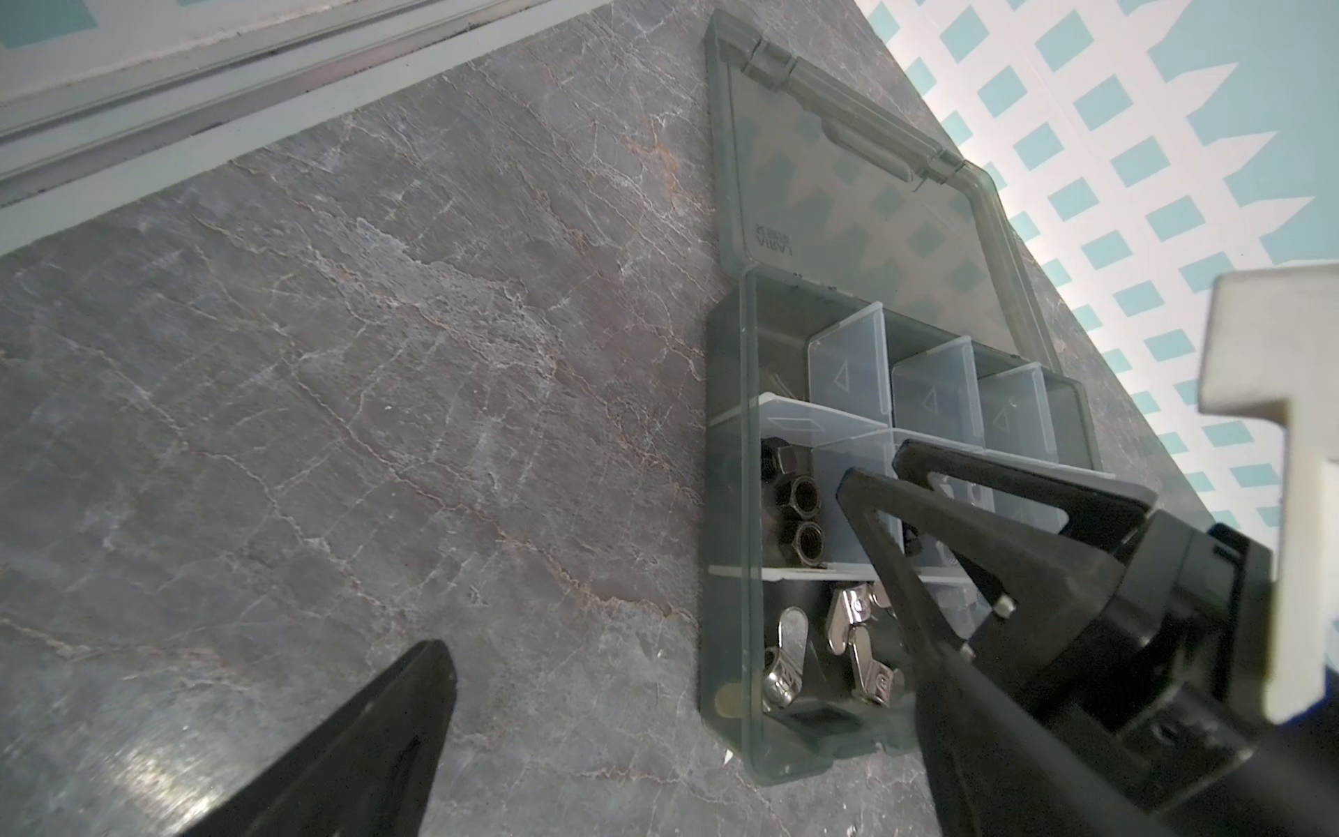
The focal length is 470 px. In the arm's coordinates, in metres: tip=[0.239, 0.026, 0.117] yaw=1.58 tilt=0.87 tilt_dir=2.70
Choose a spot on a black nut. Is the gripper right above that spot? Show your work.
Black nut: pixel (797, 492)
Spot straight below the gripper: (546, 616)
Error right in the image ~ 0.131 m
Error up in the image ~ 0.053 m
Image right, in the arm's axes = (cos(yaw), sin(yaw)) = (cos(1.58), sin(1.58)) = (-0.009, 1.000)
Image up, in the arm's axes = (-sin(yaw), cos(yaw)) = (-1.000, -0.009)
Move = error right * image right + error up * image up = 0.131 * (-0.009, 1.000) + 0.053 * (-1.000, -0.009) = (-0.054, 0.131) m
Target = tip + move = (0.239, 0.026) + (-0.054, 0.131) = (0.185, 0.157) m
Distance to move = sqrt((-0.054)**2 + 0.131**2) = 0.142 m
Lined up (within 0.02 m)? 0.142 >= 0.02, so no
